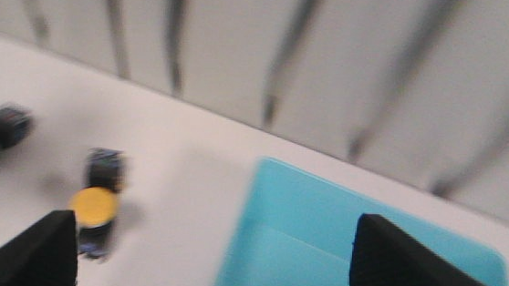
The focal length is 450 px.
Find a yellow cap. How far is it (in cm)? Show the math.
Position in the image: (94, 205)
Endpoints: (86, 188), (104, 223)
Span in the image = √((104 − 86)² + (223 − 188)²) = 39 px
True span ≈ 3.6 cm
Depth = focal length × true span ÷ span in the image = 450 × 3.6 ÷ 39 = 41.5 cm
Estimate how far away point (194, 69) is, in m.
0.56
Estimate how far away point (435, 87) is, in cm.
46.0
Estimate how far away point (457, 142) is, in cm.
50.6
